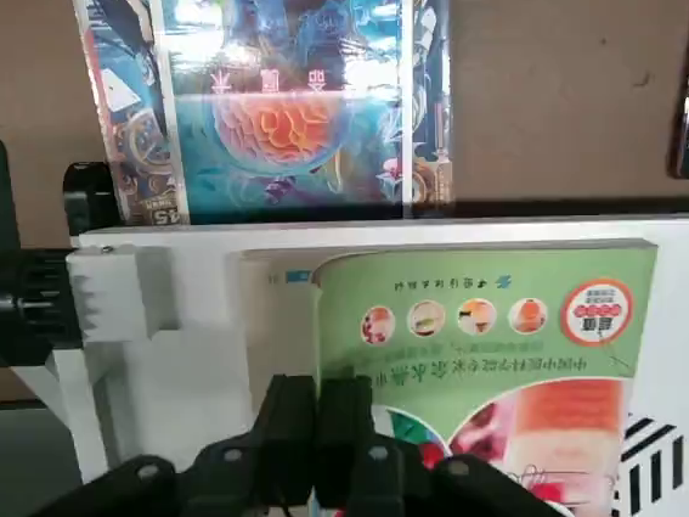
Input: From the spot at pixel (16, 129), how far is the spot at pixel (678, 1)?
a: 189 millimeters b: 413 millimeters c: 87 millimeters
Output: b: 413 millimeters
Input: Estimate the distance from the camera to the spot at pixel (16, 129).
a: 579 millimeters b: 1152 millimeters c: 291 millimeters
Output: c: 291 millimeters
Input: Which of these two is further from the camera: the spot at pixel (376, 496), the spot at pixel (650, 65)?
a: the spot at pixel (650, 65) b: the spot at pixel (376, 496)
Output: a: the spot at pixel (650, 65)
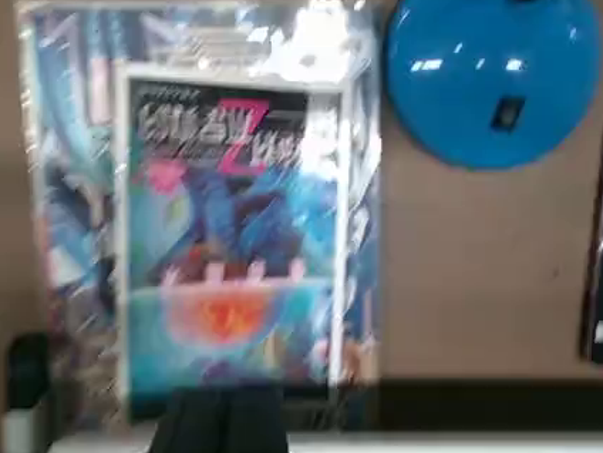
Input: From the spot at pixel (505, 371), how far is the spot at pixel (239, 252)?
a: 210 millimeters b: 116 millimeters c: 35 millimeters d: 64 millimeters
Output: a: 210 millimeters
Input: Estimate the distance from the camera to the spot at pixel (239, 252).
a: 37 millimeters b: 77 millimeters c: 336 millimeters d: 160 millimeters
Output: c: 336 millimeters
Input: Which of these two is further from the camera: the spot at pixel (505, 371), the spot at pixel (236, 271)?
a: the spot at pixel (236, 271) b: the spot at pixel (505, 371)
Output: b: the spot at pixel (505, 371)
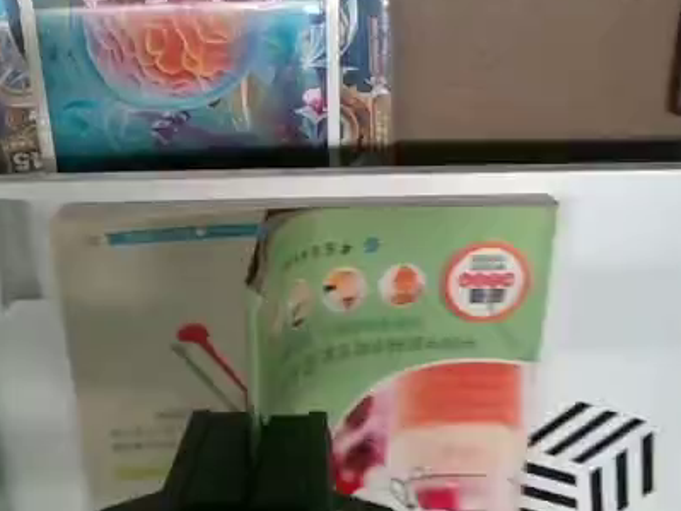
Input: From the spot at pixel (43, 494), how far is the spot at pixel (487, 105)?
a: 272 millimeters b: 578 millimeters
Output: a: 272 millimeters
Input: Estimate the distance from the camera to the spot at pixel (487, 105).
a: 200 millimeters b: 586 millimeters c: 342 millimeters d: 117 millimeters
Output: c: 342 millimeters
